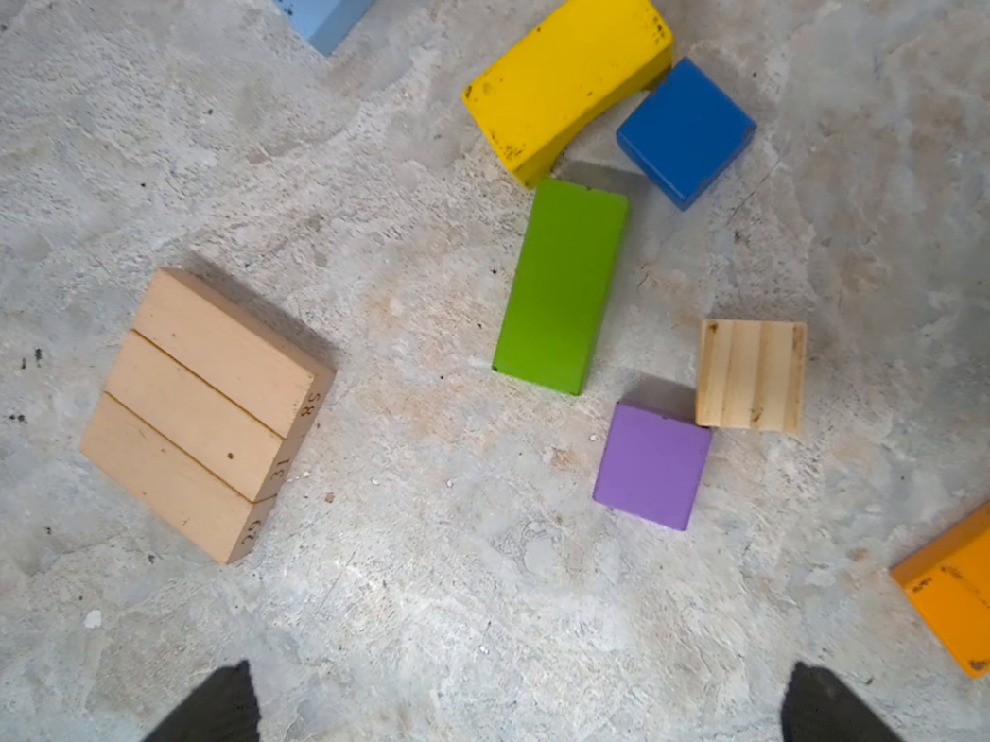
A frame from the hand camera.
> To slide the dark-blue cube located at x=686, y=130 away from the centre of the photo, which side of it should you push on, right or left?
left
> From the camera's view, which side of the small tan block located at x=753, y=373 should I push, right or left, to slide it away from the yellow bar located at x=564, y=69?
left
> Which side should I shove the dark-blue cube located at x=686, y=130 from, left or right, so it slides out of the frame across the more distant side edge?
right
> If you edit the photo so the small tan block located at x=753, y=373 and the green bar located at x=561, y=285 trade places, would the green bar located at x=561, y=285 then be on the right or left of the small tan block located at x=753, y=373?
right
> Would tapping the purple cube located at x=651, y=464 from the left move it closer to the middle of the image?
no
